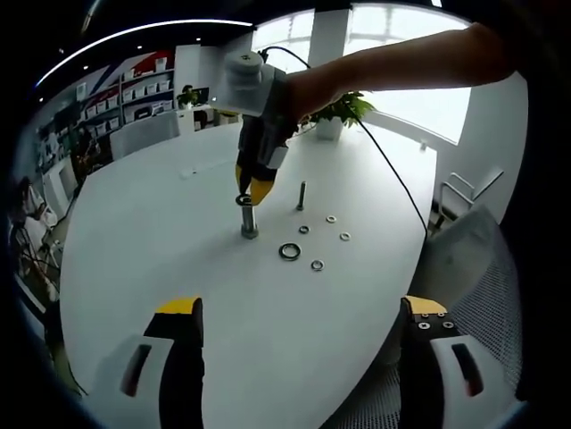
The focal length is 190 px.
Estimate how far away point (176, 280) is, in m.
0.220
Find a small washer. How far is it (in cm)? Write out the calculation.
Pixel: (286, 246)
Opposite edges: (280, 246), (299, 256)
Size in the image = √((299 − 280)² + (256 − 246)²) = 21 px
Physical size ≈ 3.4 cm
Depth = focal length × physical size ÷ size in the image = 190 × 3.4 ÷ 21 = 30.8 cm
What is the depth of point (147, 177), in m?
0.458
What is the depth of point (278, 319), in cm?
20.1
